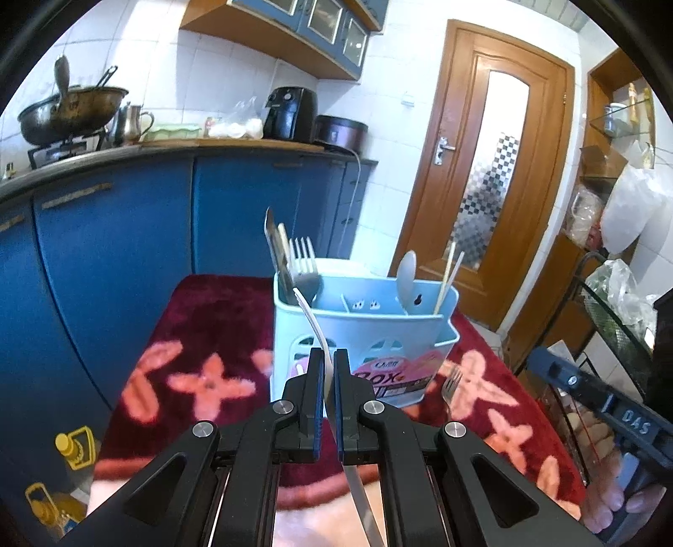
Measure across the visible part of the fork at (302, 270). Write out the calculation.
True size: about 2.4 cm
Endpoints: (290, 274), (317, 267)
Apparent size = sqrt((317 - 290)^2 + (274 - 267)^2) = 28 px
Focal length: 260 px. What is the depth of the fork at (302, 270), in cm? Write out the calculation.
Depth = focal length * true size / apparent size = 260 * 2.4 / 28 = 22.3 cm
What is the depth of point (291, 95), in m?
0.891
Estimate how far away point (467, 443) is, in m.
0.057
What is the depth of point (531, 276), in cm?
124.7
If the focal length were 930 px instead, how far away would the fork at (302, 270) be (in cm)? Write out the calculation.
Depth = focal length * true size / apparent size = 930 * 2.4 / 28 = 79.7 cm
